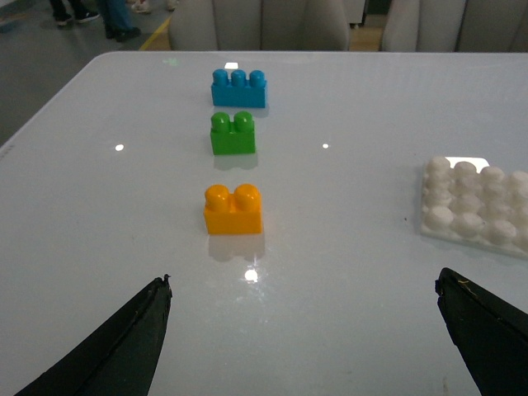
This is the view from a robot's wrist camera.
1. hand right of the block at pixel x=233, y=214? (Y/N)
Y.
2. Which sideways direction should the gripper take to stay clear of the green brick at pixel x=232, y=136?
Right.
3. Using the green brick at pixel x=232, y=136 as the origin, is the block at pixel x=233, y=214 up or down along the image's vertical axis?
Down.
